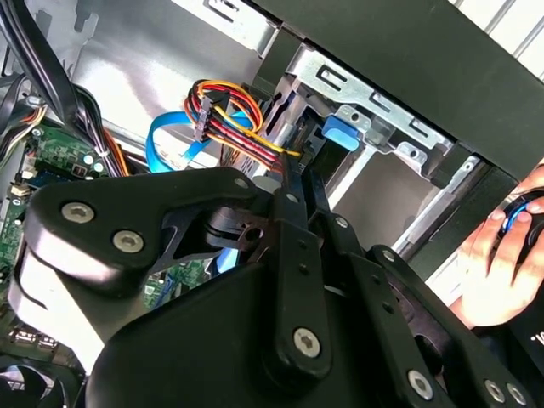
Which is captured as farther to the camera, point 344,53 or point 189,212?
point 344,53

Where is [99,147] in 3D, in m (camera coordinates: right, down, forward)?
(-0.115, -0.036, 0.223)

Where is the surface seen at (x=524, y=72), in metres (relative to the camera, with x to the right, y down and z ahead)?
(0.099, -0.050, 0.130)

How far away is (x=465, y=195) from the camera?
0.157 meters

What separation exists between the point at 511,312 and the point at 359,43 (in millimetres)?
420

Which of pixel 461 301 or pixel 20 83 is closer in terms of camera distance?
pixel 20 83

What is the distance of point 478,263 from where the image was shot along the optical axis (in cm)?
37.6

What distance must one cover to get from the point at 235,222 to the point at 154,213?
38 mm

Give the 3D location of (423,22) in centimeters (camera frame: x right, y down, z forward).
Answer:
(5.4, -6.3, 11.8)

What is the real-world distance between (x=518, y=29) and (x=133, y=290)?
366 mm

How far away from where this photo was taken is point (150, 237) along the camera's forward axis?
77mm

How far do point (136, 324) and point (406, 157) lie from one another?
13.9cm

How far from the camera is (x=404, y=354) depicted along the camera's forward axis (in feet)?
0.240

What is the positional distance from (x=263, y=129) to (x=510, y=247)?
1.009ft

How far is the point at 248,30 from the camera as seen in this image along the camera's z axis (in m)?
0.117

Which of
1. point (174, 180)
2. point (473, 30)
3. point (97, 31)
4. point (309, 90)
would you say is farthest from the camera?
point (97, 31)

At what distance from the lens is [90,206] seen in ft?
0.250

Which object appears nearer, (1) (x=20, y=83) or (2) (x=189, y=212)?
(2) (x=189, y=212)

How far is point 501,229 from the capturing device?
363 millimetres

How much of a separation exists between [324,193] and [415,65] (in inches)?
2.37

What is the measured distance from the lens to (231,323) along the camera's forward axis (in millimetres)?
71

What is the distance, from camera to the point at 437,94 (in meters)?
0.131

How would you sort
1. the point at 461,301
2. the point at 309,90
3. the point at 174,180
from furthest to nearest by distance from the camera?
the point at 461,301 > the point at 309,90 > the point at 174,180
